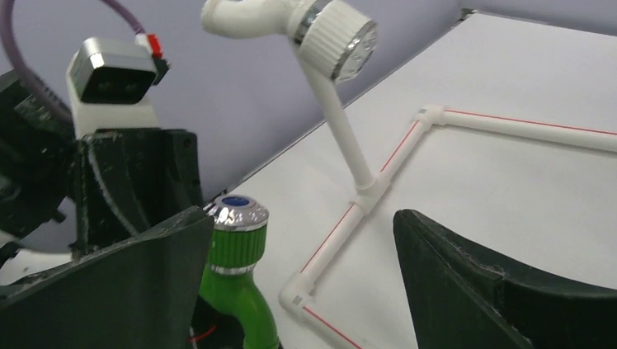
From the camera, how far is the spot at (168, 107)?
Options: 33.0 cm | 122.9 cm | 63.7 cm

63.7 cm

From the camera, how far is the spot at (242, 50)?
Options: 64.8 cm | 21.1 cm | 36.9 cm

64.8 cm

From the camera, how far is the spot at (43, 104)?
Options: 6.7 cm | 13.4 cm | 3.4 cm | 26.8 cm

26.8 cm

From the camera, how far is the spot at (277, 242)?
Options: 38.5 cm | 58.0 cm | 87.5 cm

58.0 cm

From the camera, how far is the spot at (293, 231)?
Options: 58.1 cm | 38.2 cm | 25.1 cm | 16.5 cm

58.1 cm

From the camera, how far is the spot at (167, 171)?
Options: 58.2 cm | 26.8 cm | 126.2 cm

26.8 cm

